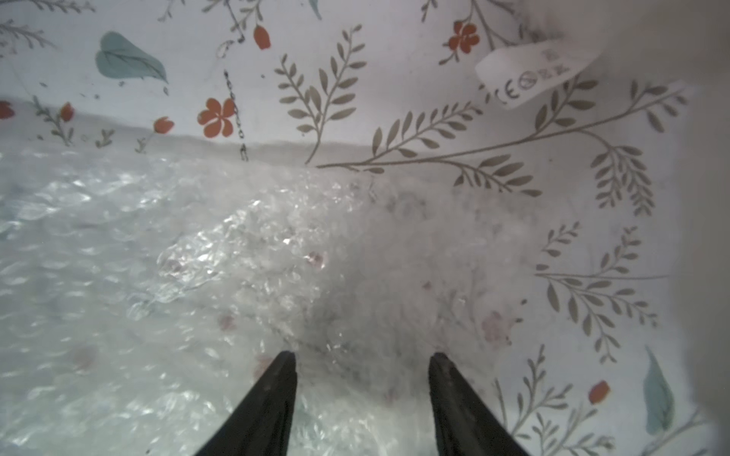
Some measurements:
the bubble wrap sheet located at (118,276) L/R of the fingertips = Left.
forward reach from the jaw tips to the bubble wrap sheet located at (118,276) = 1 inch.
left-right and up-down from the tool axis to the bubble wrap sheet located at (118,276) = Move 105 mm left and 21 mm up.
